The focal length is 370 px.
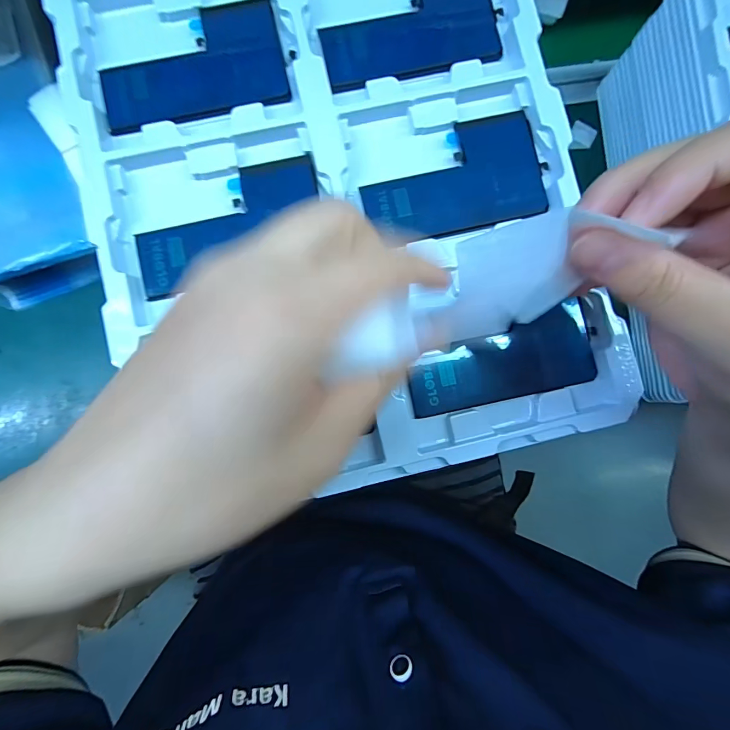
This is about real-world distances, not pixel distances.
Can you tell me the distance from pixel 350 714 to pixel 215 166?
297 millimetres

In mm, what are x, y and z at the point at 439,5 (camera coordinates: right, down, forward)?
(46, -224, 230)

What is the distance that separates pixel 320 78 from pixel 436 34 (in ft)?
0.265

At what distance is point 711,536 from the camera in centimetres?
23.7

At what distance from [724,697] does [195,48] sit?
42.5 centimetres

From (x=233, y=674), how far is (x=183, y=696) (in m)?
0.025

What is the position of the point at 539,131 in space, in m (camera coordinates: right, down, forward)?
(0.105, -0.140, 0.222)

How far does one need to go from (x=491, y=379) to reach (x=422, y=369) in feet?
0.133

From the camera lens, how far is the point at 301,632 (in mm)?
217

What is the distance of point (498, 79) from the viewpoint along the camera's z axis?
22.3 cm

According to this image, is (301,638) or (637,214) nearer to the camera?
(637,214)

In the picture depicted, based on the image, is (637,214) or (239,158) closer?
(637,214)

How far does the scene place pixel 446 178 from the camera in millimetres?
222

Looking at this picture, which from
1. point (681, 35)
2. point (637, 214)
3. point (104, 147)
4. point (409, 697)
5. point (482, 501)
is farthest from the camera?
point (482, 501)

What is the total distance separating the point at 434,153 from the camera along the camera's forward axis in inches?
8.80

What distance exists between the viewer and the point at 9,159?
1.079 feet

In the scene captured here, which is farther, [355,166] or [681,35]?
[681,35]

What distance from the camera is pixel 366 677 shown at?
190mm

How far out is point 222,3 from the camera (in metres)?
0.224

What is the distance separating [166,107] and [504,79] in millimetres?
202

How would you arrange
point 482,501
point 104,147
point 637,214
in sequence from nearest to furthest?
1. point 637,214
2. point 104,147
3. point 482,501

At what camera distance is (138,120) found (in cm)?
21.7

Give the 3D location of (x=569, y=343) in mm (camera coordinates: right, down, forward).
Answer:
(121, -12, 218)
